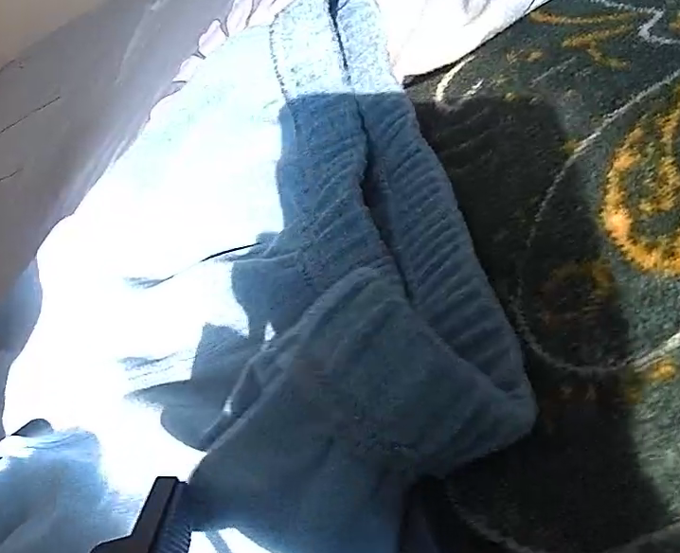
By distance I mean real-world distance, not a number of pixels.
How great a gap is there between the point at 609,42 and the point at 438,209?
76 mm

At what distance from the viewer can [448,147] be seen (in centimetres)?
18.2

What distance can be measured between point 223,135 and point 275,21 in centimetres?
4.8

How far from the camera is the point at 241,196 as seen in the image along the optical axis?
190mm

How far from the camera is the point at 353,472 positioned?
114 mm

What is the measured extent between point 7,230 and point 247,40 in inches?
30.72

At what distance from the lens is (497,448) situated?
0.118 meters

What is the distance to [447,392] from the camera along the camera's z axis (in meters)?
0.112

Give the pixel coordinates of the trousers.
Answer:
(198, 221)

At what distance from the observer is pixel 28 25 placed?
1.600 metres

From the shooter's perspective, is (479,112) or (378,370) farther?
(479,112)

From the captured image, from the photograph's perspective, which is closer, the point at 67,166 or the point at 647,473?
the point at 647,473

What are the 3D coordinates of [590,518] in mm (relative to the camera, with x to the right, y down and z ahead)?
(49, 44, 97)

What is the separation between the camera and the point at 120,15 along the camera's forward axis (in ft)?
3.845

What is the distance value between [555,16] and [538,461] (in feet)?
0.468

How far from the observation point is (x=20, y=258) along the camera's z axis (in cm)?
62.3

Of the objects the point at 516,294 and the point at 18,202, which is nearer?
the point at 516,294

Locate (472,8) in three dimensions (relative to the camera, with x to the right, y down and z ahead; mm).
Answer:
(46, -92, 181)
